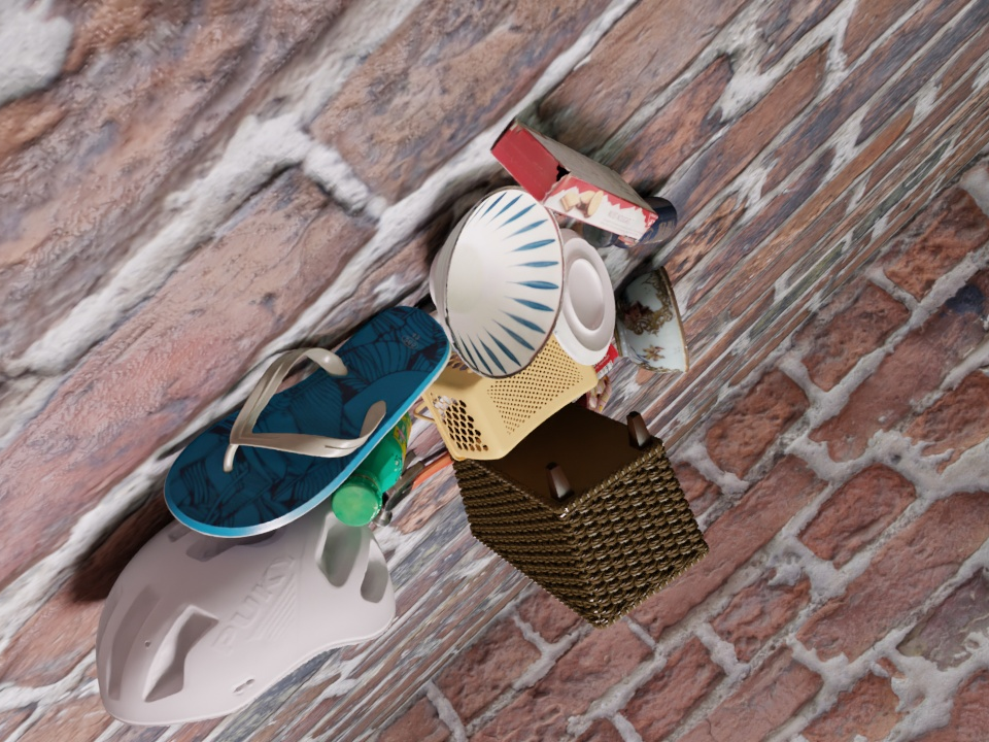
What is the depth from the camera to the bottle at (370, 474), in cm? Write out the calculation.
Edge pixels: (411, 421), (332, 511)
Real size parallel to the image plane ≈ 11.8 cm
Apparent size = √((411 − 332)² + (511 − 421)²) = 120 px
Focal length ≈ 950 px
Distance = focal length × real size / apparent size = 950 × 11.8 / 120 = 93.4 cm
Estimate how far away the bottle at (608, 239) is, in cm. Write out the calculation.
Edge pixels: (592, 245), (675, 207)
Real size parallel to the image plane ≈ 10.8 cm
Apparent size = √((675 − 592)² + (245 − 207)²) = 91 px
Distance = focal length × real size / apparent size = 950 × 10.8 / 91 = 112.7 cm
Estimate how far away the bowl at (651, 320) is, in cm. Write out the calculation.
Edge pixels: (644, 272), (663, 373)
Real size parallel to the image plane ≈ 15.1 cm
Apparent size = √((663 − 644)² + (373 − 272)²) = 103 px
Distance = focal length × real size / apparent size = 950 × 15.1 / 103 = 139.3 cm
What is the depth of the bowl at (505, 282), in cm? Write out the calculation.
Edge pixels: (497, 190), (497, 377)
Real size parallel to the image plane ≈ 17.6 cm
Apparent size = 377 − 190 = 187 px
Distance = focal length × real size / apparent size = 950 × 17.6 / 187 = 89.4 cm
